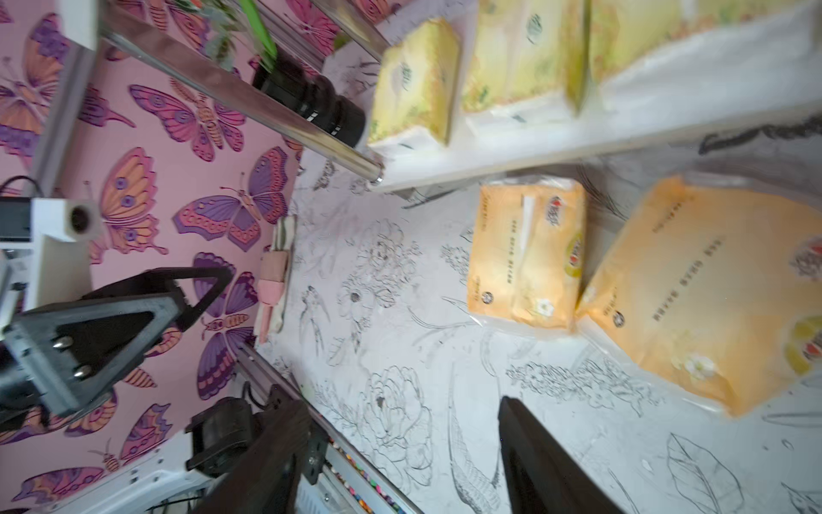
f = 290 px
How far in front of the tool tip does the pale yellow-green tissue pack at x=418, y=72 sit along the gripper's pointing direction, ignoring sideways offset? About 12 in
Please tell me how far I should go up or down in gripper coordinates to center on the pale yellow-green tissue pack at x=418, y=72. Up: 4 in
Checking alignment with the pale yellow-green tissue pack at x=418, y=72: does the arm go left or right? Right
